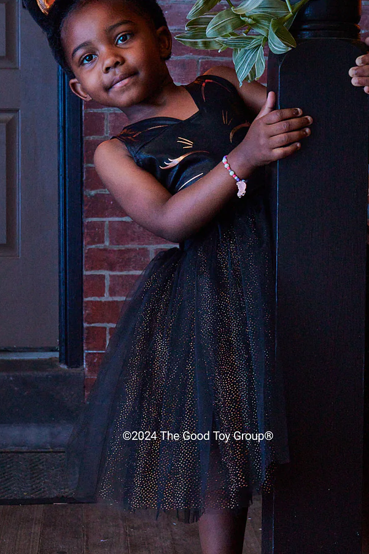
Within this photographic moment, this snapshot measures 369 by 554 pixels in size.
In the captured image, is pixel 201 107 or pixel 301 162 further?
pixel 201 107

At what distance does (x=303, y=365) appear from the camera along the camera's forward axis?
1.21 metres

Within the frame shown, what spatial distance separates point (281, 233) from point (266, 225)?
10 centimetres

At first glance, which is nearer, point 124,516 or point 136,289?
point 136,289

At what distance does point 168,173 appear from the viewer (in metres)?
1.40

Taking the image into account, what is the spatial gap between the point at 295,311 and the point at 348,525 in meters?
0.32

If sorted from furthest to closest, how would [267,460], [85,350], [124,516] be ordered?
[85,350] > [124,516] > [267,460]

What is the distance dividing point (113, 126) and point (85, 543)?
123 cm

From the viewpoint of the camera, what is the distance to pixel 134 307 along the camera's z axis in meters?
1.42

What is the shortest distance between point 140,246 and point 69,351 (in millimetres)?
411

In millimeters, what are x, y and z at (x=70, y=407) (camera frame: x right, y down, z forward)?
(-358, 408, 2615)

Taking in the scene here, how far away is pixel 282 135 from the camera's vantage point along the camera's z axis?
1.15 m

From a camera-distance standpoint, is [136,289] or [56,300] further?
[56,300]

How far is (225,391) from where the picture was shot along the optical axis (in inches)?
47.1

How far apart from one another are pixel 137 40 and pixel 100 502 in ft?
2.51

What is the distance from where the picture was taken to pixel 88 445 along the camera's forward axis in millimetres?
1349

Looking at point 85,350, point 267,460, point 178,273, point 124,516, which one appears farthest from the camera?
point 85,350

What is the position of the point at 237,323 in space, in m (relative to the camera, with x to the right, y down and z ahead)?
(0.08, 0.07, 1.24)

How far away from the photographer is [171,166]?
55.0 inches

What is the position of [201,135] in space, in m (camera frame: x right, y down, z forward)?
(0.03, -0.24, 1.41)

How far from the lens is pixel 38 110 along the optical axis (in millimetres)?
2670

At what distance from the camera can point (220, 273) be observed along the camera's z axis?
1293mm

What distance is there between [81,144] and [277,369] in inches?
61.4
